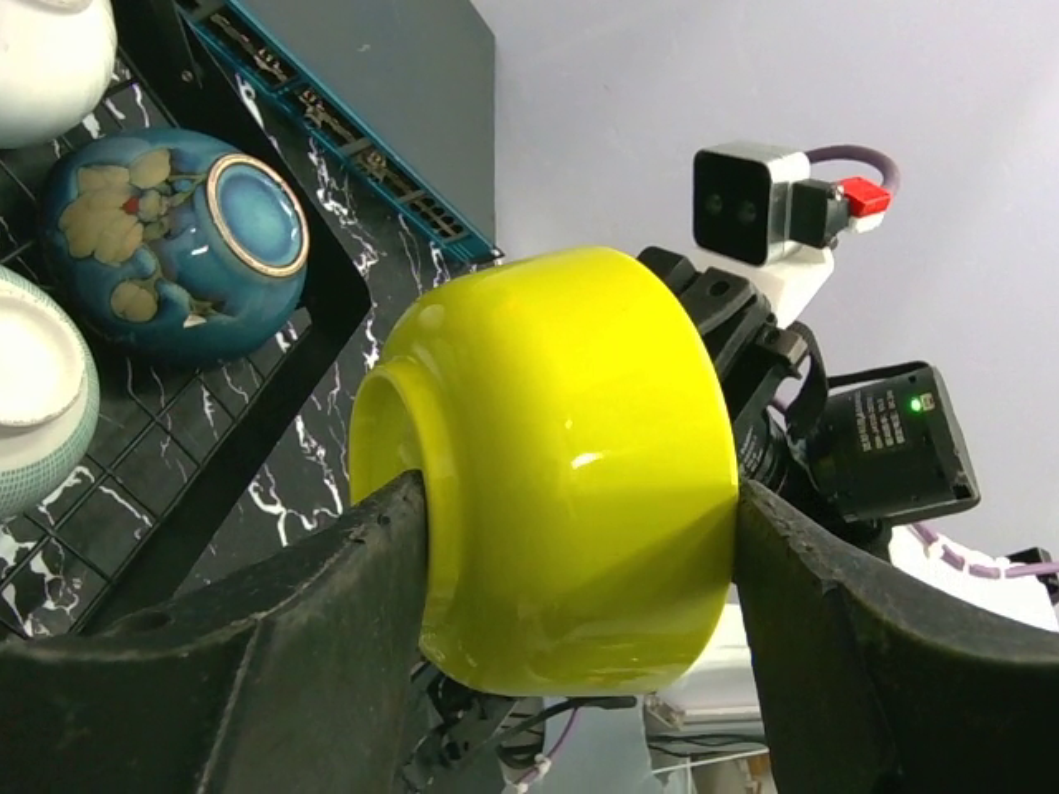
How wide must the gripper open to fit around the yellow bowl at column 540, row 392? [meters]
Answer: 0.059 meters
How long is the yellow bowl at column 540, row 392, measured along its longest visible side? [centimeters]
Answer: 9.1 centimeters
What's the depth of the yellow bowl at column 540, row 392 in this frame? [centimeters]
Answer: 13.1 centimeters
